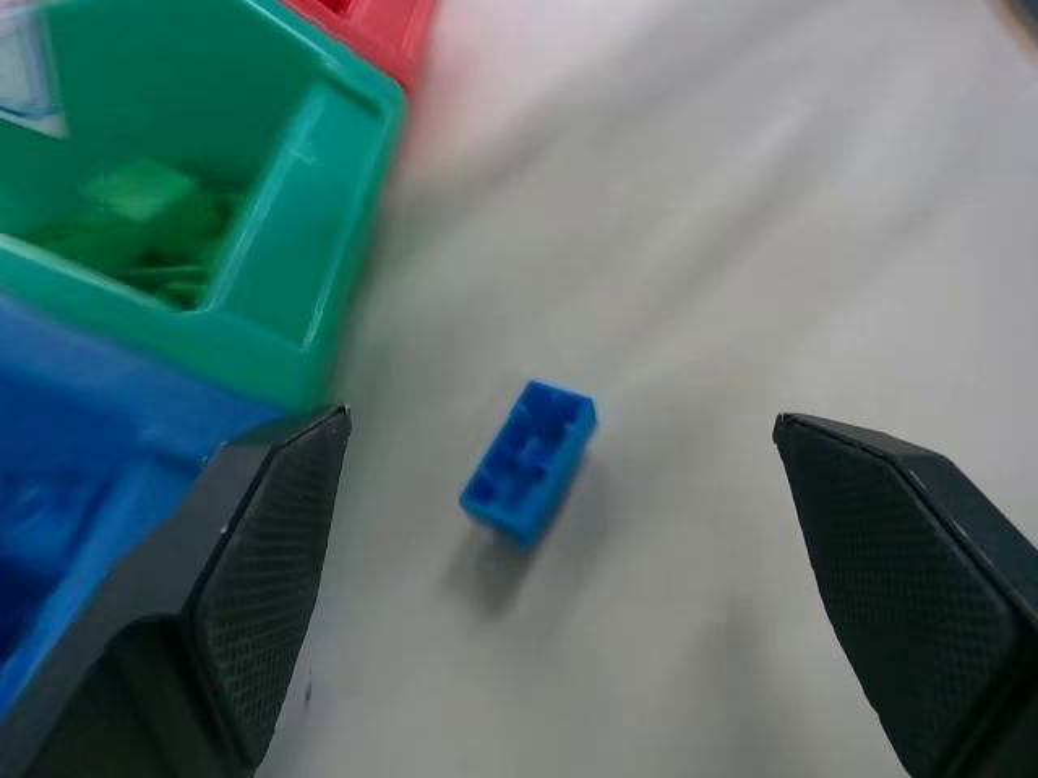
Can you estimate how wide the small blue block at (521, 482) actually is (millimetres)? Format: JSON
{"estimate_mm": 19}
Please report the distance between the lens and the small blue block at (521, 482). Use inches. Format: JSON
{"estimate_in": 5.5}
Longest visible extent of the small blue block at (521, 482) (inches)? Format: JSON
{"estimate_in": 1.4}
